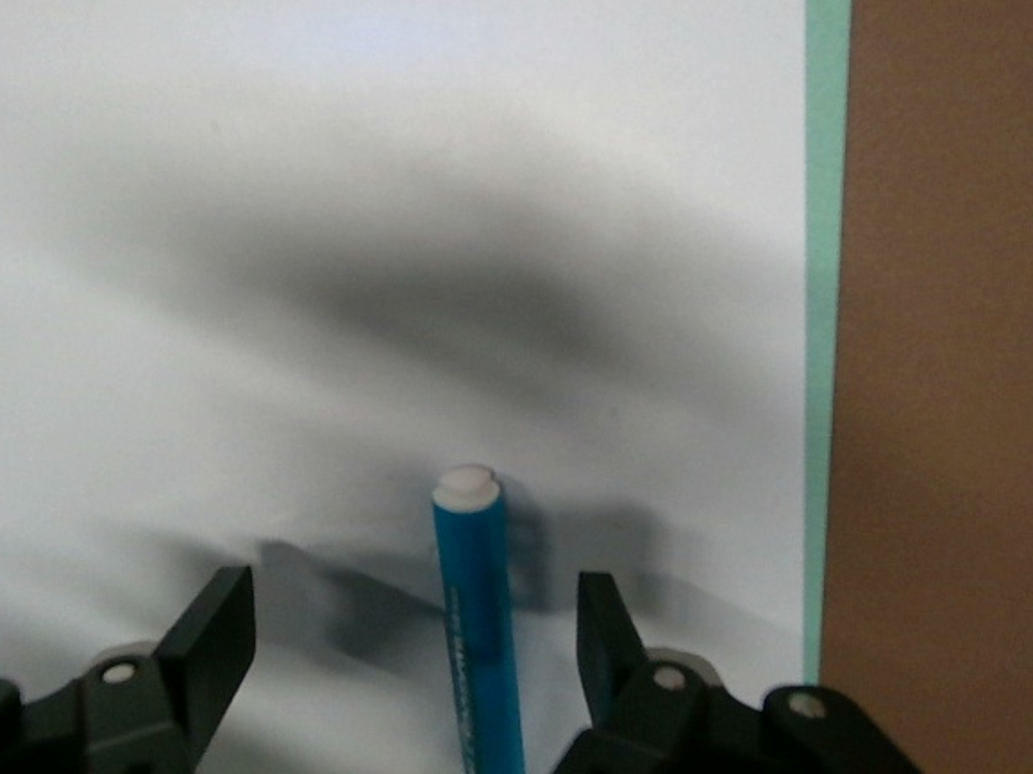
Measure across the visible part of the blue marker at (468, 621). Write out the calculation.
Physical size ~ 1.5 cm
Endpoints: (445, 623), (509, 618)
Size in the image = sqrt((509 - 445)**2 + (623 - 618)**2) = 64 px
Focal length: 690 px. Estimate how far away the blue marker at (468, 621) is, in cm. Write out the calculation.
Distance from the camera = focal length * physical size / size in the image = 690 * 1.5 / 64 = 16.2 cm
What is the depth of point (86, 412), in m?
0.165
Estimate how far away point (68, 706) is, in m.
0.107
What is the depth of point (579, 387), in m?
0.159
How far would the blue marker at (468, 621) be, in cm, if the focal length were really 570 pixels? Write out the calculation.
Distance from the camera = focal length * physical size / size in the image = 570 * 1.5 / 64 = 13.4 cm
